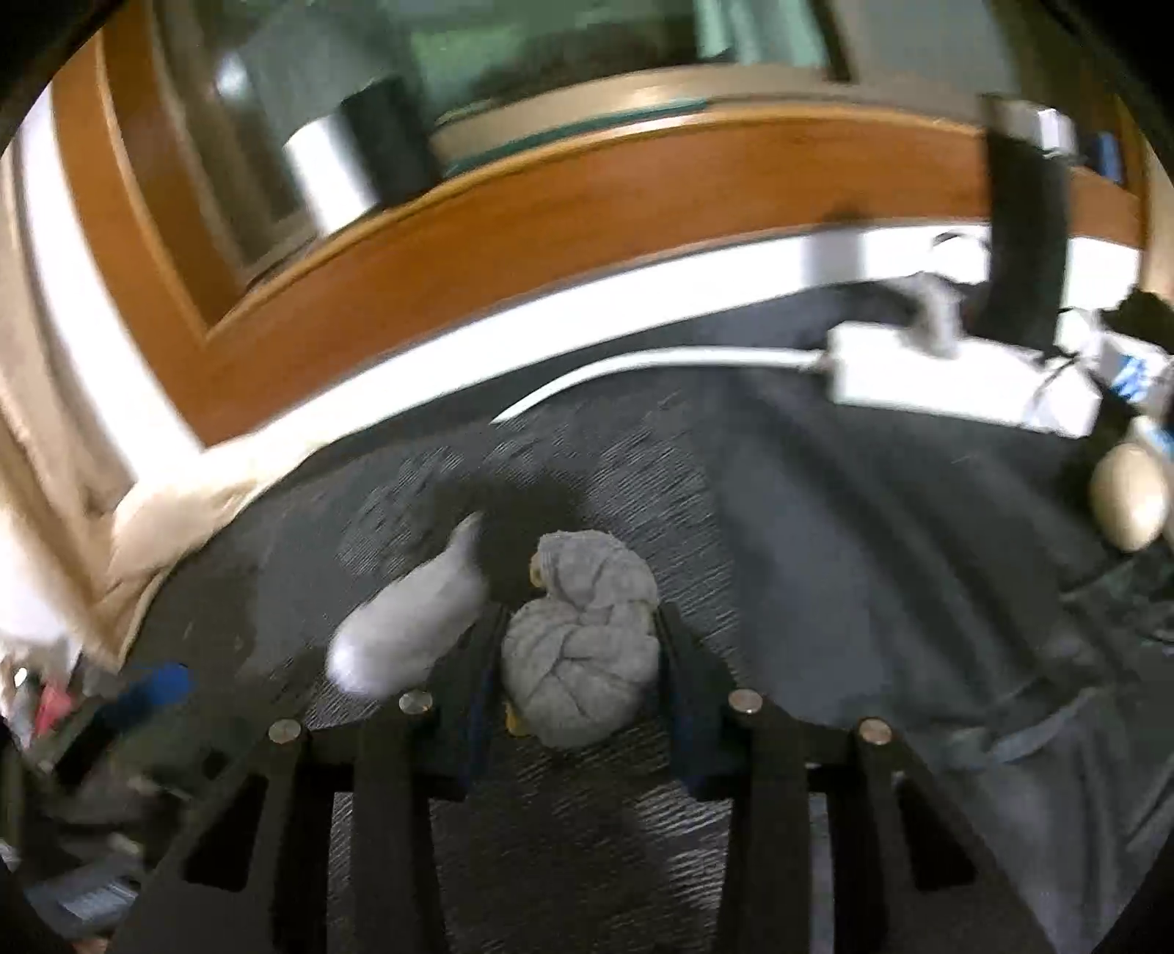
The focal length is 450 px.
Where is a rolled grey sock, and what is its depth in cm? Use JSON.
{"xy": [584, 646], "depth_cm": 9.8}
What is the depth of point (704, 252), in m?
0.308
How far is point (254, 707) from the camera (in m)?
0.195
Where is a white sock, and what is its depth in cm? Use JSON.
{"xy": [412, 624], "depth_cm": 17.0}
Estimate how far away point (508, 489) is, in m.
0.261
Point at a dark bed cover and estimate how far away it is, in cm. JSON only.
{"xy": [844, 514], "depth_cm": 17.7}
